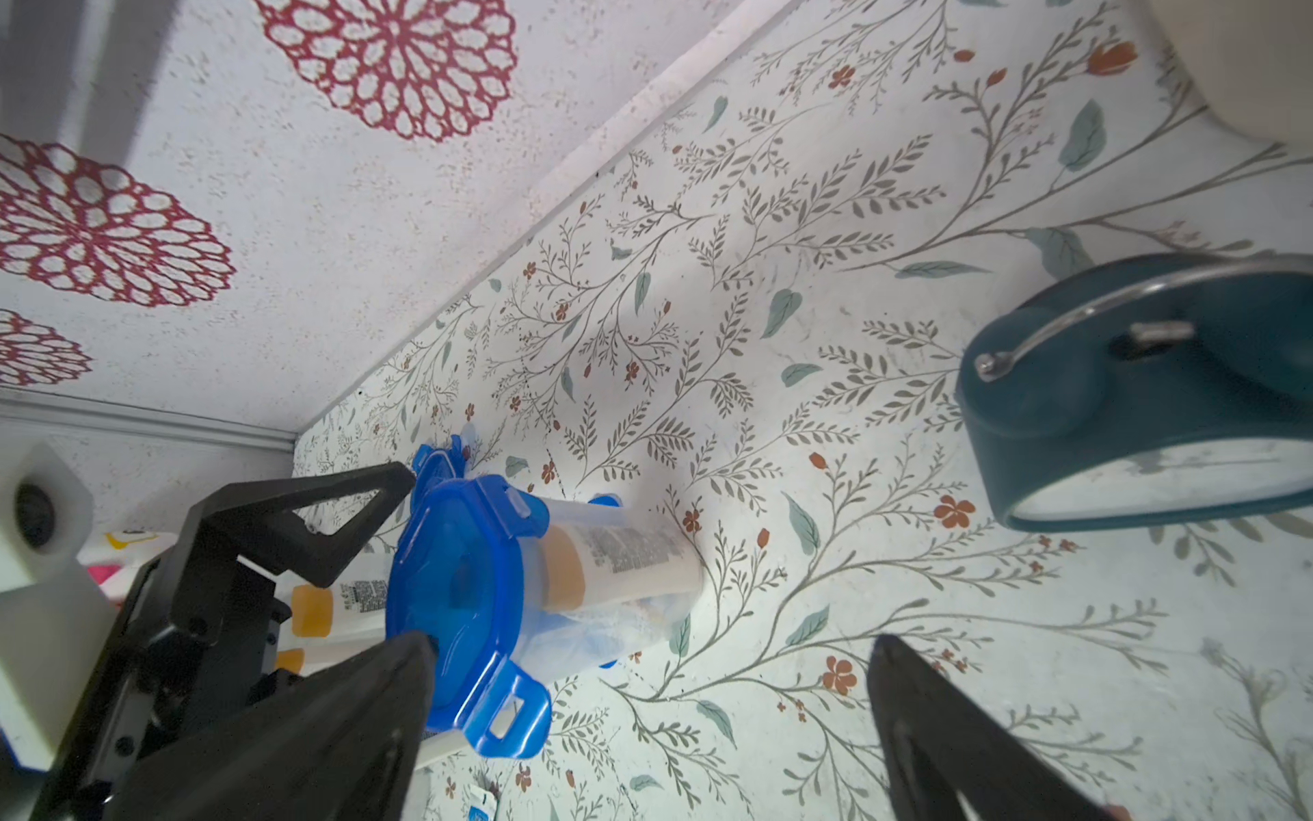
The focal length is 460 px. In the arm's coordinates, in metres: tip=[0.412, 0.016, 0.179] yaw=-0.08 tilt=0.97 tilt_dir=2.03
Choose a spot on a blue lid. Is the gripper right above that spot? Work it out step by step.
Blue lid: pixel (458, 566)
Where the gripper would land: (863, 609)
Gap right in the picture ≈ -0.112 m
Gap up in the picture ≈ 0.018 m
Picture right, in the arm's axes = (cos(yaw), sin(yaw)) = (cos(-0.08), sin(-0.08)) = (0.997, -0.080)
Picture up, in the arm's axes = (-sin(yaw), cos(yaw)) = (0.080, 0.997)
Move = gap right × picture right + gap up × picture up = -0.112 × (0.997, -0.080) + 0.018 × (0.080, 0.997) = (-0.110, 0.027) m
Goal = tip + move = (0.412, 0.016) + (-0.110, 0.027) = (0.302, 0.043) m
Distance to move = √((-0.110)² + 0.027²) = 0.113 m
Lined up (within 0.02 m)? 0.113 ≥ 0.02, so no
